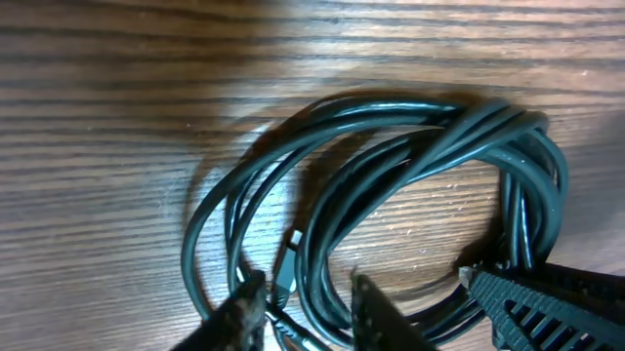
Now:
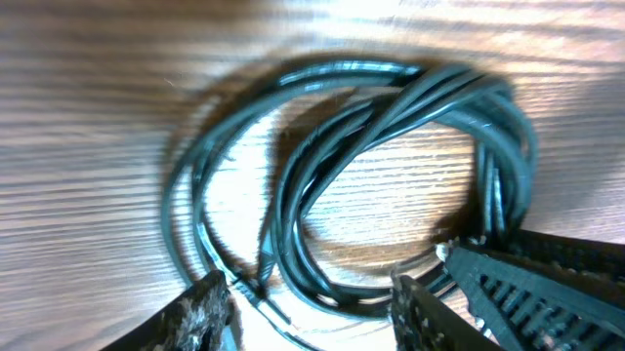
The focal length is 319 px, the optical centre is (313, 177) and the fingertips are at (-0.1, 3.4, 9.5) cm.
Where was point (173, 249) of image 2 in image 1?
[193, 284]
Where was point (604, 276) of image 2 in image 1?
out of view
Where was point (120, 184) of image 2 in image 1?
[135, 225]
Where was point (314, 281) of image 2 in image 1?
[337, 314]
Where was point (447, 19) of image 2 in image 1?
[474, 56]
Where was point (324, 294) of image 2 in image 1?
[345, 328]
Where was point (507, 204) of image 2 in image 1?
[533, 234]
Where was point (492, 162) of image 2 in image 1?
[520, 194]
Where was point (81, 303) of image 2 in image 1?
[89, 340]
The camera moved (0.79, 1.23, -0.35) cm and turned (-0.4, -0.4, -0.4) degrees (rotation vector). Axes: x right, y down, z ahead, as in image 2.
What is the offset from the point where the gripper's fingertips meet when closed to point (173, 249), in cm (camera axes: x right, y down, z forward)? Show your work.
In image 1: (193, 284)
Lens distortion: small
With the camera's turn undone = (193, 284) rotated by (0.4, 0.4, 0.4) degrees = (195, 280)
Shift in y = 280 - 249 = 31 px
Pixels from centre = 280 - 177 = 103 px
Depth = (focal length * move down - pixels from centre * move ahead) / shift = (319 * 1.23 - 103 * (-0.35)) / 31 = (392.37 - (-36.05)) / 31 = 428.42 / 31 = 13.8 cm
Right of the camera = (x - centre x) * depth / focal length = (173 - 313) * 13.8 / 319 = -6.1 cm
Down from the camera = (y - centre y) * depth / focal length = (249 - 177) * 13.8 / 319 = 3.1 cm
Offset = (right, down, depth) - fingertips = (-6.1, 3.1, 13.8) - (-0.1, 3.4, 9.5) = (-6.0, -0.3, 4.3) cm
Between the fingers? no
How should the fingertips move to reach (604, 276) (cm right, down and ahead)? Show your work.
In image 1: out of view, so can't triangulate
Estimated depth ≈ 12.8 cm
Right of the camera ≈ 11.8 cm
Down from the camera ≈ 4.1 cm
Offset = (right, down, depth) - fingertips = (11.8, 4.1, 12.8) - (-0.1, 3.4, 9.5) = (11.9, 0.7, 3.3) cm
Between the fingers? no
